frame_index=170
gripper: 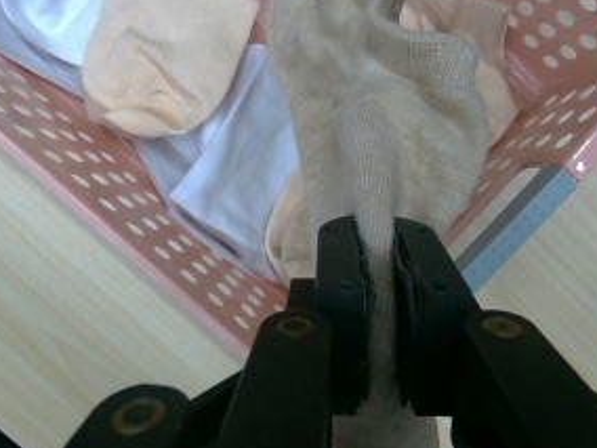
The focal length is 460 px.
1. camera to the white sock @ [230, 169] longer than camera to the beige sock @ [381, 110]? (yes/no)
yes
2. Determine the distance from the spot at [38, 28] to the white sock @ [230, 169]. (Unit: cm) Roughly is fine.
13 cm
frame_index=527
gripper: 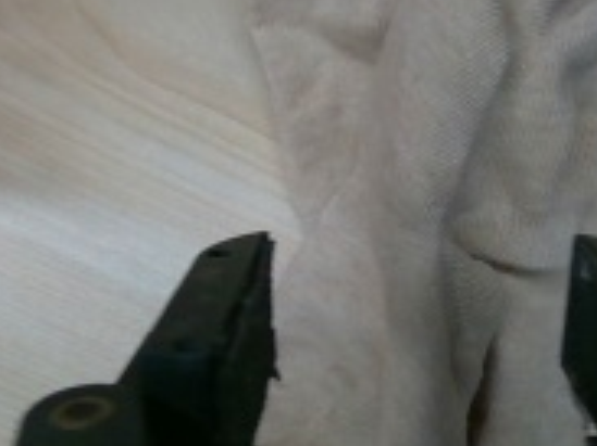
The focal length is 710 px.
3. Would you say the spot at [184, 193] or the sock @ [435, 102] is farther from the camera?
the spot at [184, 193]
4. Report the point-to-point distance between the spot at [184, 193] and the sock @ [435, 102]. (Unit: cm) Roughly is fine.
7 cm
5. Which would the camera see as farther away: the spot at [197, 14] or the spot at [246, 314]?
the spot at [197, 14]
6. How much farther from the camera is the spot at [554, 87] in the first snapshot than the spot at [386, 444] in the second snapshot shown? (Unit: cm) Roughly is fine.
7 cm
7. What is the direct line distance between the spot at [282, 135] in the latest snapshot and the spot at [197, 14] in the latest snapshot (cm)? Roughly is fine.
3 cm
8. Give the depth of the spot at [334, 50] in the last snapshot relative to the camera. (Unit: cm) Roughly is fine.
17 cm
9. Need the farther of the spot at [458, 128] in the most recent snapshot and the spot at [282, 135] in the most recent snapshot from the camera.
the spot at [282, 135] in the most recent snapshot
